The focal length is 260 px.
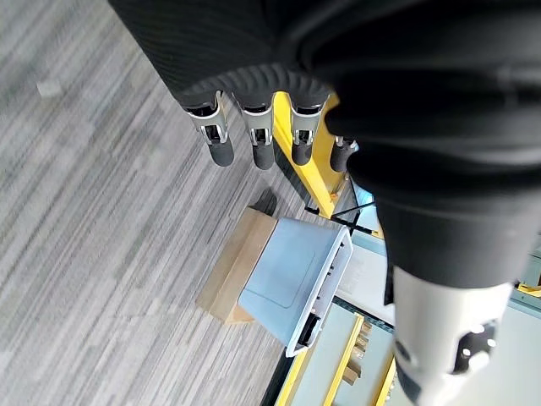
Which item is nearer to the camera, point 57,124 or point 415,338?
point 415,338

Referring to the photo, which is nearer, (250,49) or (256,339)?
(250,49)

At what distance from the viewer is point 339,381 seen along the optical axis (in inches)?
69.99

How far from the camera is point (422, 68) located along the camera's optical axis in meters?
0.044

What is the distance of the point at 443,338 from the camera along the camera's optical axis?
6.4 centimetres

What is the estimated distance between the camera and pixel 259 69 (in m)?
0.073

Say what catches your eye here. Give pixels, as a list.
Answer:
- box [292, 283]

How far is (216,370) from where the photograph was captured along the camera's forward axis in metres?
1.167

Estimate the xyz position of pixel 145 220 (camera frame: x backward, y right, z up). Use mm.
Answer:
(-647, -318, -5)

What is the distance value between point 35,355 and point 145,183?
41.3cm

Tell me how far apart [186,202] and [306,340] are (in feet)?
1.947

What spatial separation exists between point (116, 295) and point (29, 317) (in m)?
0.164

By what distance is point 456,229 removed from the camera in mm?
52

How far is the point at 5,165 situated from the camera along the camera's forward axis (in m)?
0.417

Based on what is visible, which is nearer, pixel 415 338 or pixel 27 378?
pixel 415 338

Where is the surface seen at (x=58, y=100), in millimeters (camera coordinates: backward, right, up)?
(-442, -364, 197)

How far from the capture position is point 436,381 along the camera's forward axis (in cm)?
6.7

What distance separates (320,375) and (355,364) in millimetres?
248
